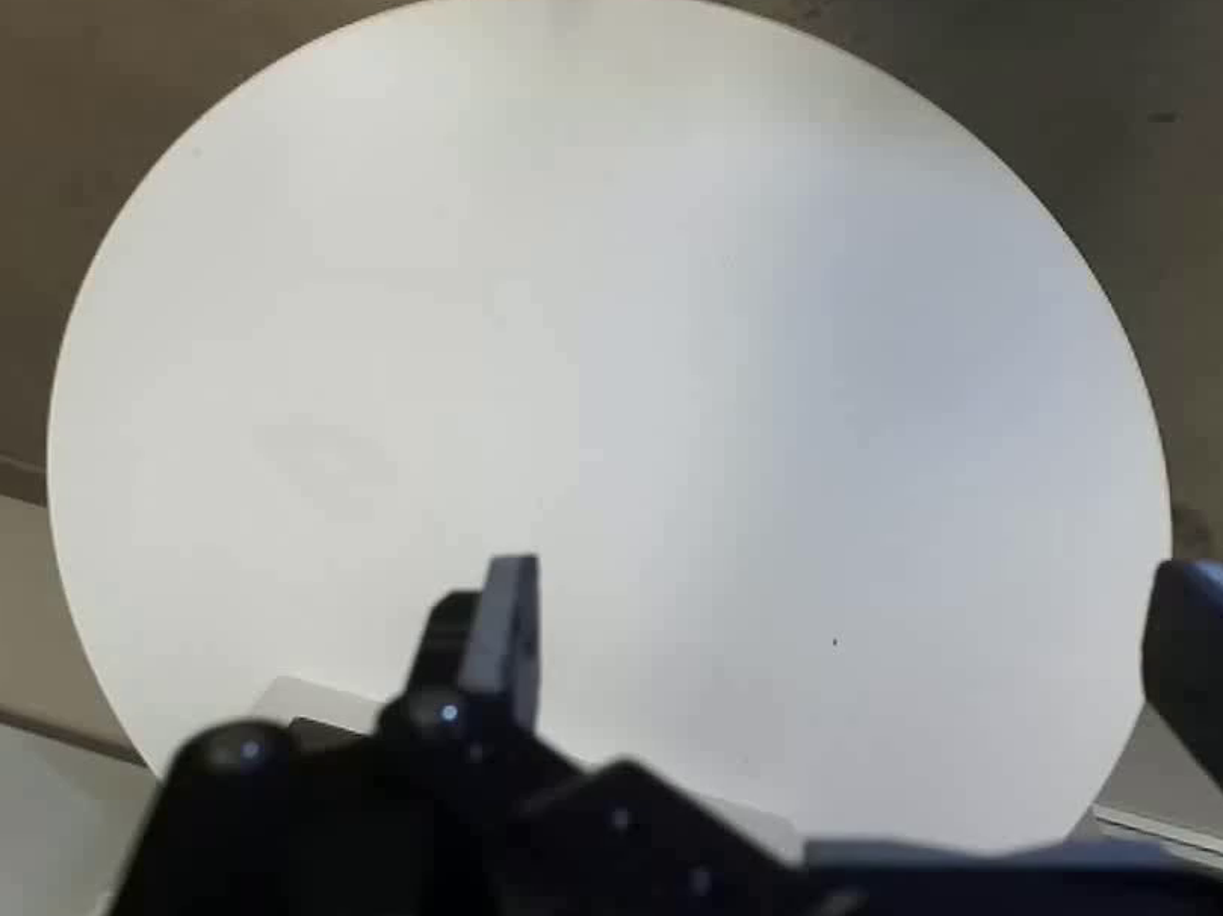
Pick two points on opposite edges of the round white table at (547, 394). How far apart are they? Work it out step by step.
Real size ≈ 82.9 cm
Endpoints: (61, 348), (1161, 453)
Size in the image = √((1161 - 61)² + (453 - 348)²) = 1105 px
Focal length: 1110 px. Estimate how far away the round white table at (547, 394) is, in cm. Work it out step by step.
Depth = focal length · real size / size in the image = 1110 · 82.9 / 1105 = 83.3 cm
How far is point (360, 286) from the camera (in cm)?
81.1
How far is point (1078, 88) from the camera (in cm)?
135.2
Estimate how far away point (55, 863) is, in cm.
107.3
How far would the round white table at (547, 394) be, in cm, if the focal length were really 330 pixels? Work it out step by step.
Depth = focal length · real size / size in the image = 330 · 82.9 / 1105 = 24.8 cm
